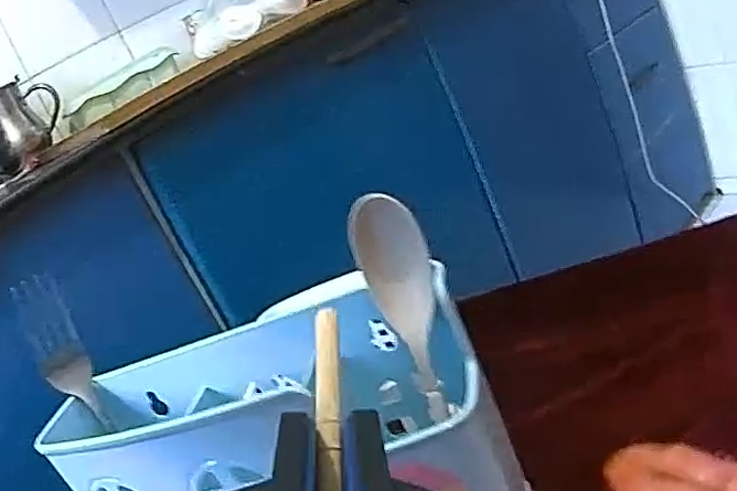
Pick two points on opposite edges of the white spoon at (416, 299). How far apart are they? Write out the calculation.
True size ≈ 2.7 cm
Edges: (382, 316), (443, 286)
Size in pixels = √((443 − 382)² + (316 − 286)²) = 68 px
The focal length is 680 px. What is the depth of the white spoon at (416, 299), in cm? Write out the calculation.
Distance from the camera = focal length × true size / size in pixels = 680 × 2.7 / 68 = 27.0 cm
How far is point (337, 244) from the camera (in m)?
0.890
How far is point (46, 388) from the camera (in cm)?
69.4
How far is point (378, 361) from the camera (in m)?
0.287
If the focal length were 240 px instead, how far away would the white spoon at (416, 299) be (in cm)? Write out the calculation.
Distance from the camera = focal length × true size / size in pixels = 240 × 2.7 / 68 = 9.5 cm
